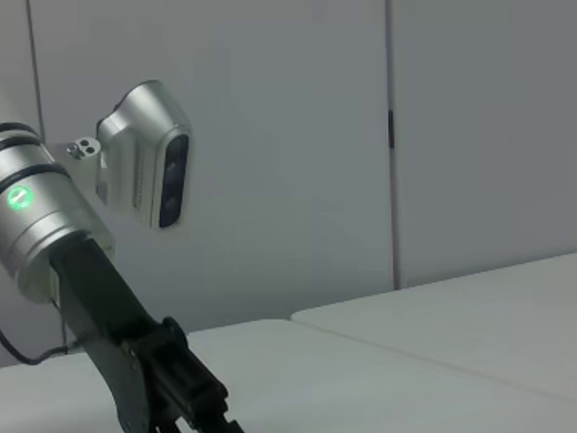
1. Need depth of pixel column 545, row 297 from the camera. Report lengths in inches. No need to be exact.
40 inches.
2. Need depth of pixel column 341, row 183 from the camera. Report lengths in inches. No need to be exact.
43 inches.
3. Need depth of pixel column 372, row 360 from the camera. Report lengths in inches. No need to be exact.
32 inches.
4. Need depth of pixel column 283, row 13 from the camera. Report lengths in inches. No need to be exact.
41 inches.
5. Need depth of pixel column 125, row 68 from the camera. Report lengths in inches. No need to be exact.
41 inches.
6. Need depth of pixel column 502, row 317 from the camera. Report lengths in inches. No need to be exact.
37 inches.
